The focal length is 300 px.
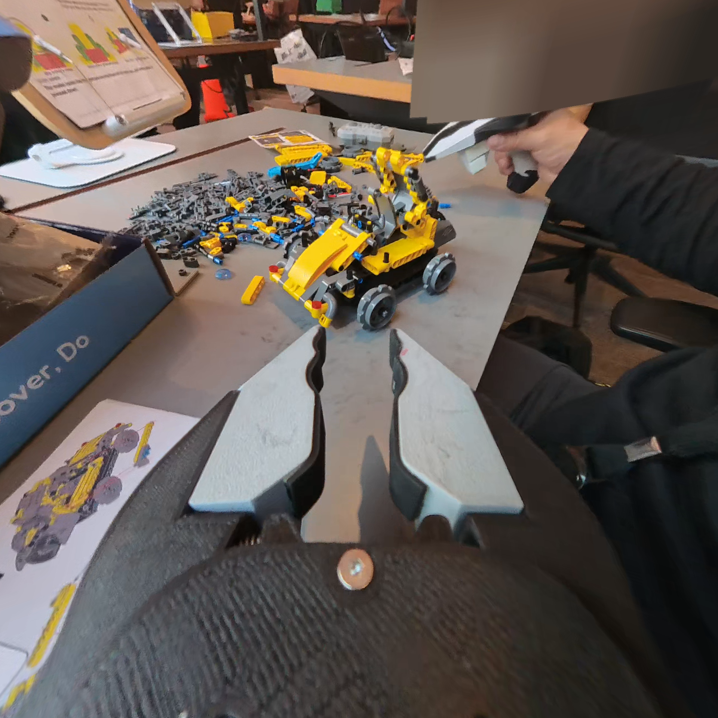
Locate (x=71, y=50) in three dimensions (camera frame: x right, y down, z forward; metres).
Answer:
(-0.363, -0.390, 0.381)

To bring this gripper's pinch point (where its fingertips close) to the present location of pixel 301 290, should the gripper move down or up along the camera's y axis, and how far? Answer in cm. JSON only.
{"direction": "up", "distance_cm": 4.1}

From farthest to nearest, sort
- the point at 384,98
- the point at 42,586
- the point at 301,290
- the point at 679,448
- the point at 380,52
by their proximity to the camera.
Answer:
the point at 380,52
the point at 384,98
the point at 301,290
the point at 679,448
the point at 42,586

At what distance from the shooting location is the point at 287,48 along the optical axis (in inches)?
104.47

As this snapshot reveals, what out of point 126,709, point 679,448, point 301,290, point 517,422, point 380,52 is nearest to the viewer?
point 126,709

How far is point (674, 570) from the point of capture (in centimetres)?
14.8

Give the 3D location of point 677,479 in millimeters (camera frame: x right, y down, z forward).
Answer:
(174, 66, 164)

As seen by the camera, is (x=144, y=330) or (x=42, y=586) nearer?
(x=42, y=586)

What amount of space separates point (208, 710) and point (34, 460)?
0.221 m

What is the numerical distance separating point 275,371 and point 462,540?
71 mm

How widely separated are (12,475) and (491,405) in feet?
0.834

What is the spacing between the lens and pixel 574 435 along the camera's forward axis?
253 millimetres

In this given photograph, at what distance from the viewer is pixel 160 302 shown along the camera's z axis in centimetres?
26.6

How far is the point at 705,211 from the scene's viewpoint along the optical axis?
1.006 feet

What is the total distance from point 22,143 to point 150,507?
7.213 feet

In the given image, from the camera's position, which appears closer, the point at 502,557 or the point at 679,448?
the point at 502,557

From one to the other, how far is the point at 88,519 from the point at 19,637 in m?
0.045

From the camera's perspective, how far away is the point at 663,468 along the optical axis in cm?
17.2

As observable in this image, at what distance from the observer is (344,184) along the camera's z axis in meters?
0.450

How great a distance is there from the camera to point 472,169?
1.332 ft

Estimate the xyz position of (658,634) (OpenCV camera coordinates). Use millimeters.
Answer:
(143, 132, 144)

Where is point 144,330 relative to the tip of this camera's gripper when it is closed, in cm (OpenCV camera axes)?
(-17.9, -0.9, 9.9)

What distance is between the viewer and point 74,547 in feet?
0.483

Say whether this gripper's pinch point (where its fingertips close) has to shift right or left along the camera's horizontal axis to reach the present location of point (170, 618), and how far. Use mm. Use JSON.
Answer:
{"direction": "left", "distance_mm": 28}

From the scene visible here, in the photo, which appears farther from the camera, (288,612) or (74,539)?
(74,539)

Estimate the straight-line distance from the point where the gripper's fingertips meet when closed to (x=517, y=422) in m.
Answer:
0.251

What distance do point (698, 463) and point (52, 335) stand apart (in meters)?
0.375
